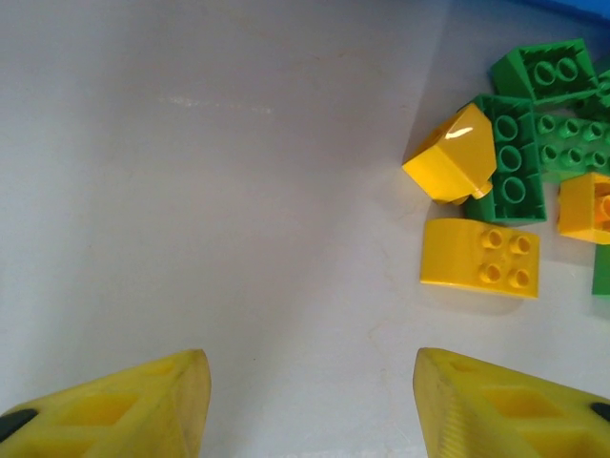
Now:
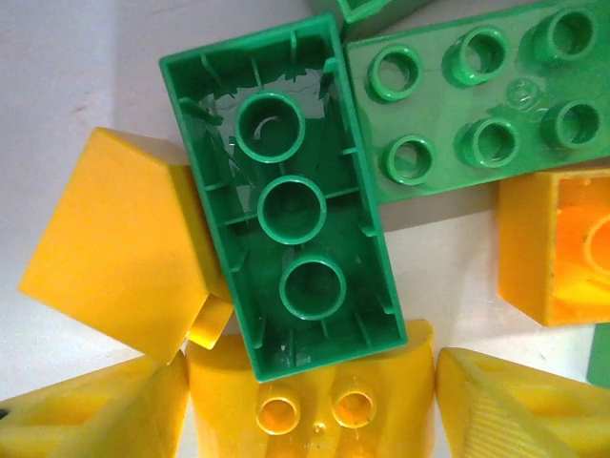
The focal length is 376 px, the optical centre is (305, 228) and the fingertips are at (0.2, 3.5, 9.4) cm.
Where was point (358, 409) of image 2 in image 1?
[523, 247]
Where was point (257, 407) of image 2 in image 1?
[488, 232]
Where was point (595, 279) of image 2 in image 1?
[604, 219]
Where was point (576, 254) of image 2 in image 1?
[597, 208]
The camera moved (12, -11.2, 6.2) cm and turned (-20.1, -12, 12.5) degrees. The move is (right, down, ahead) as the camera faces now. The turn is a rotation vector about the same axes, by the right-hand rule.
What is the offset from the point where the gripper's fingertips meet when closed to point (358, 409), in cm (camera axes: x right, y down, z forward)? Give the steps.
In image 1: (523, 247)
Lens distortion: small
With the camera's turn undone = (523, 247) rotated by (20.1, 12, -12.5) degrees = (651, 31)
Disparity in y = 31 − 409 = -378 px
Pixels from centre = 31 − 228 = -197 px
Depth = (focal length × move down − pixels from centre × move ahead) ÷ disparity = (376 × (-11.2) − (-197) × 6.2) ÷ (-378) = (-4211.2 − (-1221.4)) ÷ (-378) = -2989.8 ÷ (-378) = 7.9 cm
Right of the camera = (x − centre x) × depth ÷ focal length = (358 − 305) × 7.9 ÷ 376 = 1.1 cm
Down from the camera = (y − centre y) × depth ÷ focal length = (409 − 228) × 7.9 ÷ 376 = 3.8 cm
From the fingertips = (right, down, depth) − fingertips = (1.1, 3.8, 7.9) − (0.2, 3.5, 9.4) = (0.9, 0.3, -1.5) cm
Between the fingers? yes
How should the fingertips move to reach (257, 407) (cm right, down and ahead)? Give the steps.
In image 1: (488, 232)
Lens distortion: small
With the camera's turn undone = (488, 232) rotated by (20.1, 12, -12.5) degrees = (600, 24)
Disparity in y = 24 − 407 = -383 px
Pixels from centre = 24 − 228 = -204 px
Depth = (focal length × move down − pixels from centre × move ahead) ÷ disparity = (376 × (-11.2) − (-204) × 6.2) ÷ (-383) = (-4211.2 − (-1264.8)) ÷ (-383) = -2946.4 ÷ (-383) = 7.7 cm
Right of the camera = (x − centre x) × depth ÷ focal length = (257 − 305) × 7.7 ÷ 376 = -1.0 cm
Down from the camera = (y − centre y) × depth ÷ focal length = (407 − 228) × 7.7 ÷ 376 = 3.7 cm
From the fingertips = (right, down, depth) − fingertips = (-1.0, 3.7, 7.7) − (0.2, 3.5, 9.4) = (-1.2, 0.2, -1.7) cm
Between the fingers? yes
